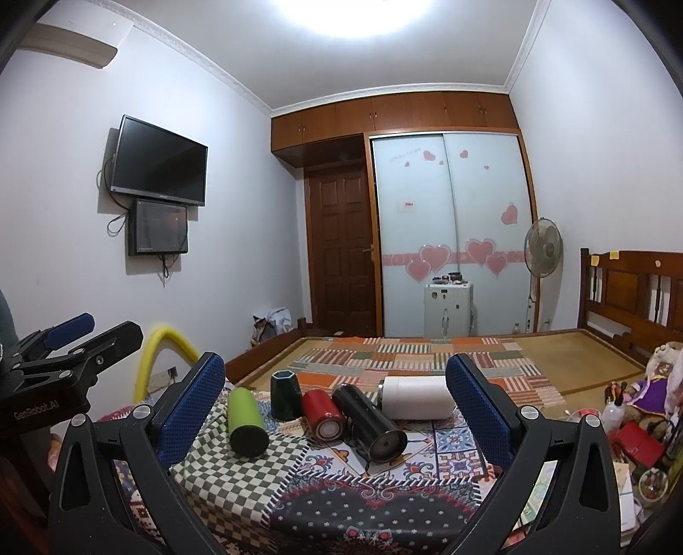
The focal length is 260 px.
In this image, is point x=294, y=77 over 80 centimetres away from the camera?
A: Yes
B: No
A
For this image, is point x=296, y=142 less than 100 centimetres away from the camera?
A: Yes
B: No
B
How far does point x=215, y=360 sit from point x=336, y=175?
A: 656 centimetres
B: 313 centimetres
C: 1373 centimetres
B
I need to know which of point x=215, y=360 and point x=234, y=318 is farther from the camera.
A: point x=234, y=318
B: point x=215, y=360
A
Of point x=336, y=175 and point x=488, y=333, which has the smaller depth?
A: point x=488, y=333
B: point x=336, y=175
A
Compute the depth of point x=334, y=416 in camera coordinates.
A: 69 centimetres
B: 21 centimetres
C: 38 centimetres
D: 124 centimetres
C
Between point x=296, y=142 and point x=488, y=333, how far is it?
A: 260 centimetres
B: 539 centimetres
A
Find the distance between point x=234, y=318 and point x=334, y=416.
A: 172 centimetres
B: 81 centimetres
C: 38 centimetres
A
